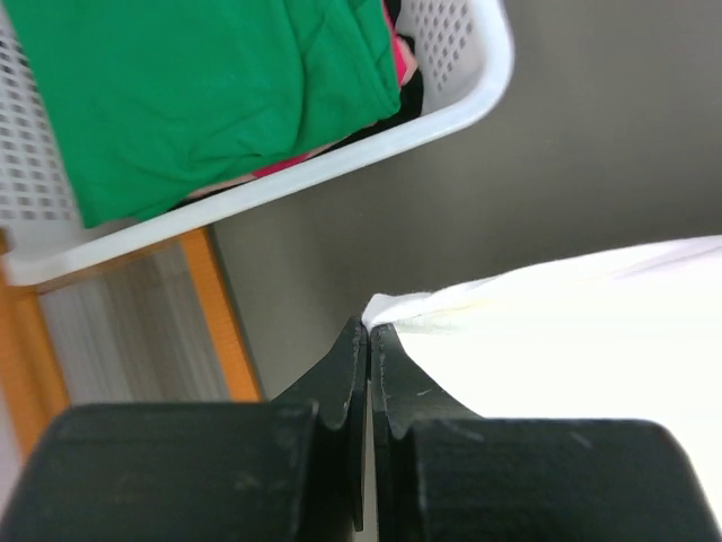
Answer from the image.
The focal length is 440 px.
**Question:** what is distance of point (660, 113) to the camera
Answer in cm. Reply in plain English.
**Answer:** From where the picture was taken, point (660, 113) is about 30.6 centimeters away.

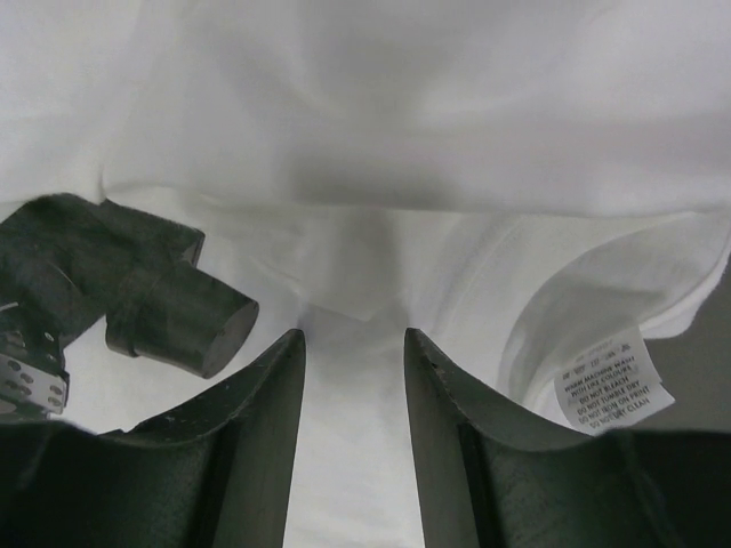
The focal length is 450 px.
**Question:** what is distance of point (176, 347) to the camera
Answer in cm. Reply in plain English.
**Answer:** From where the picture was taken, point (176, 347) is about 14.7 centimeters away.

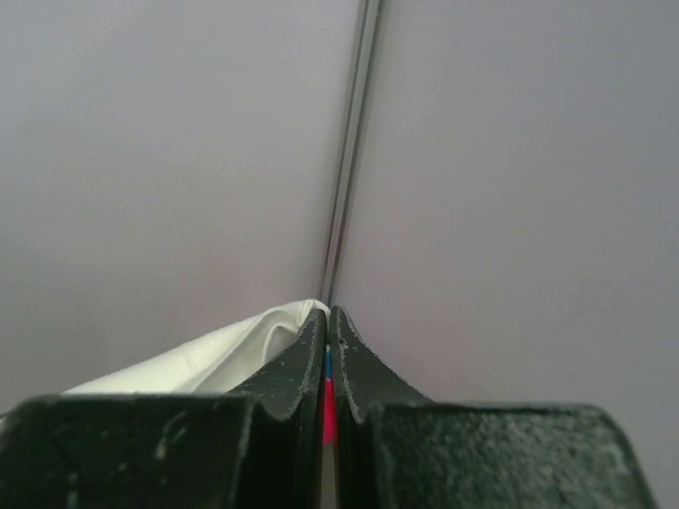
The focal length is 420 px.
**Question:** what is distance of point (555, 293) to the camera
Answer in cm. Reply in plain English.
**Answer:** From where the picture was taken, point (555, 293) is about 42.0 centimeters away.

